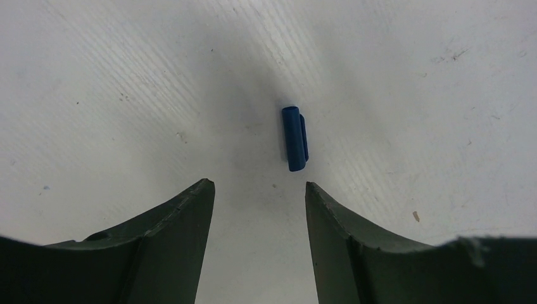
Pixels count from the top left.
Q1. Could you estimate how far the blue-capped marker is from the camera, in inches?
A1. ~6.8 inches

Q2. What's the physical length of the blue-capped marker, in inches?
A2. ~1.7 inches

